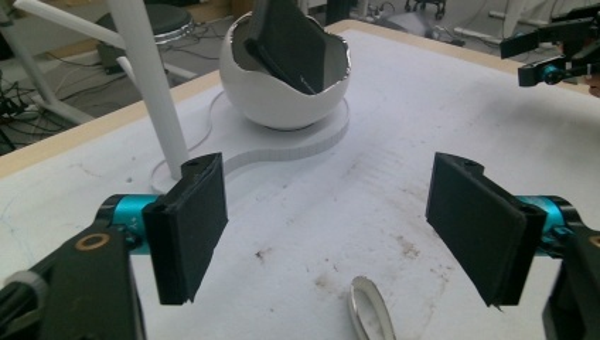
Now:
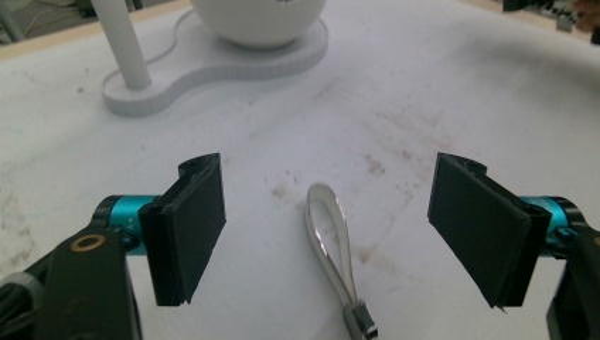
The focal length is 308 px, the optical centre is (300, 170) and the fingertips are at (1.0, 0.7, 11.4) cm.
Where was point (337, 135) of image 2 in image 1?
[369, 216]
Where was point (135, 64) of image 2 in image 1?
[177, 150]
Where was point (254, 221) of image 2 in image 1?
[301, 315]
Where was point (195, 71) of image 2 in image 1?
[232, 156]
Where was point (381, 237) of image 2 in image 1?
[423, 327]
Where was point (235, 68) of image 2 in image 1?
[268, 151]
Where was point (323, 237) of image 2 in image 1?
[367, 328]
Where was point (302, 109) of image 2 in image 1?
[333, 190]
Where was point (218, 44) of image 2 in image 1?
[250, 128]
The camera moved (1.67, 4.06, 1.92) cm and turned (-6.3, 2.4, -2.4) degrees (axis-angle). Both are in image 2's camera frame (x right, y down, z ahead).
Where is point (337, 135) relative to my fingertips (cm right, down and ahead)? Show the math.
Match in image 1: (369, 216)
Lens distortion: small
Corrected for the turn = (369, 216) rotated by (6.3, -2.4, 2.4) degrees = (354, 184)
Shift in y = 184 - 135 = 49 px
Pixels from centre = 184 - 170 = 14 px
Depth = (focal length * move down - pixels from centre * move ahead) / shift = (308 * 4.06 - 14 * 1.92) / 49 = (1250.48 - 26.88) / 49 = 1223.6 / 49 = 25.0 cm
Right of the camera = (x - centre x) * depth / focal length = (337 - 300) * 25.0 / 308 = 3.0 cm
Down from the camera = (y - centre y) * depth / focal length = (135 - 170) * 25.0 / 308 = -2.8 cm
From the fingertips = (right, down, depth) - fingertips = (3.0, -2.8, 25.0) - (1.0, 0.7, 11.4) = (2.0, -3.5, 13.6) cm
If I closed now, would that point be between the fingertips? no
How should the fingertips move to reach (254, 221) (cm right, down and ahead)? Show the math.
Match in image 1: (301, 315)
Lens distortion: small
Corrected for the turn = (301, 315) rotated by (6.3, -2.4, 2.4) degrees = (283, 275)
Shift in y = 275 - 221 = 54 px
Pixels from centre = 275 - 170 = 105 px
Depth = (focal length * move down - pixels from centre * move ahead) / shift = (308 * 4.06 - 105 * 1.92) / 54 = (1250.48 - 201.6) / 54 = 1048.88 / 54 = 19.4 cm
Right of the camera = (x - centre x) * depth / focal length = (254 - 300) * 19.4 / 308 = -2.9 cm
Down from the camera = (y - centre y) * depth / focal length = (221 - 170) * 19.4 / 308 = 3.2 cm
From the fingertips = (right, down, depth) - fingertips = (-2.9, 3.2, 19.4) - (1.0, 0.7, 11.4) = (-3.9, 2.5, 8.0) cm
If I closed now, would that point be between the fingertips? no
